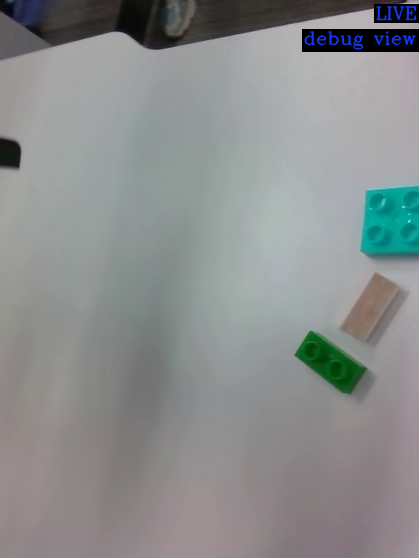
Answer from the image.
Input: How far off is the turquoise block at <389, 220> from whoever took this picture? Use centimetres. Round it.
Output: 25 cm
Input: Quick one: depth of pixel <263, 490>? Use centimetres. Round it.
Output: 27 cm
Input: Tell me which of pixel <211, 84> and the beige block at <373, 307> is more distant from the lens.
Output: pixel <211, 84>
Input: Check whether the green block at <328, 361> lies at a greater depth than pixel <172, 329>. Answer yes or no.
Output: no
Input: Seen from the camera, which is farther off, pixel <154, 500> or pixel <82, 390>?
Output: pixel <82, 390>
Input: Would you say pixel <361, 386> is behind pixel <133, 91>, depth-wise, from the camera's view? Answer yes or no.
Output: no
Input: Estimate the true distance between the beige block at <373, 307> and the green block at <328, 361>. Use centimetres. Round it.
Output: 3 cm
